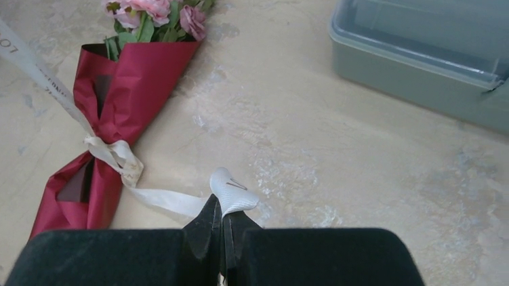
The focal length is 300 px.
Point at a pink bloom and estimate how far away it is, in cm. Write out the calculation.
Position in the image: (192, 17)
Endpoints: (180, 11), (205, 30)
Apparent size = √((205 - 180)² + (30 - 11)²) = 31 px
Physical size ≈ 4.7 cm
Distance from the camera = focal length · physical size / apparent size = 300 · 4.7 / 31 = 45.5 cm
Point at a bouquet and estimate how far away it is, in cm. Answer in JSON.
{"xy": [131, 68], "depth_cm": 40.2}
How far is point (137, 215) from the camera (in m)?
0.428
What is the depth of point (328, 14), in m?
0.459
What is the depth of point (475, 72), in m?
0.273
